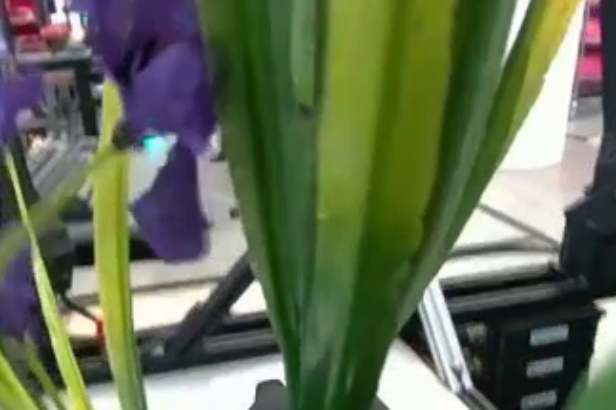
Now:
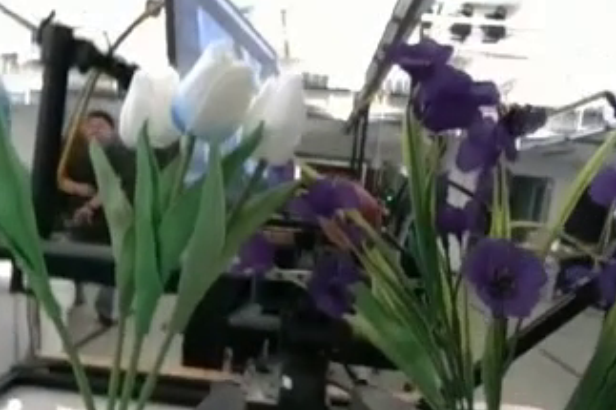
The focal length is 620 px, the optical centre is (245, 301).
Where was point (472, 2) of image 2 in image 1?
out of view
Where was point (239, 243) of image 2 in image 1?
moved
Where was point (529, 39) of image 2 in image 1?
out of view
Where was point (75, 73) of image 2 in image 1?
out of view
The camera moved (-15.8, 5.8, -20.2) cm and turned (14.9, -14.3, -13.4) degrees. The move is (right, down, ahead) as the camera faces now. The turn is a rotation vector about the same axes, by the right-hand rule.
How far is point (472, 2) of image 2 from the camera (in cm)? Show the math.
In image 1: out of view, so can't triangulate
Depth by eye ≈ 408.2 cm
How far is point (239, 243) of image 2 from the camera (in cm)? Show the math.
In image 1: it moved, so can't triangulate
Depth by eye ≈ 32.4 cm
